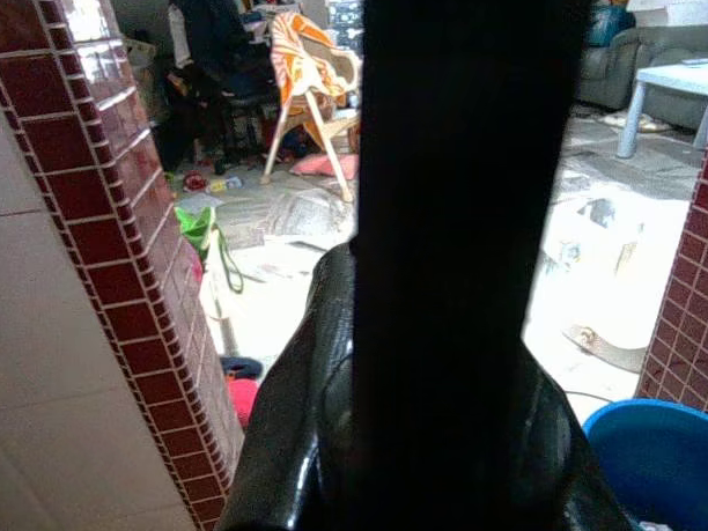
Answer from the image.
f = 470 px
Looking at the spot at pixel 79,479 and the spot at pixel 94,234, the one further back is the spot at pixel 79,479.
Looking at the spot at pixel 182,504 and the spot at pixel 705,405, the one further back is the spot at pixel 705,405.
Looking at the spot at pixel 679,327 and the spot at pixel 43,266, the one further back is the spot at pixel 679,327.
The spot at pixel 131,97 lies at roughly 55 centimeters from the camera.
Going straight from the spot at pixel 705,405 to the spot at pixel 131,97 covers 109 centimeters.
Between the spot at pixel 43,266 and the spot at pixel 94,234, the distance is 7 centimeters.
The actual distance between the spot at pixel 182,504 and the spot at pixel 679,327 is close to 94 centimeters.
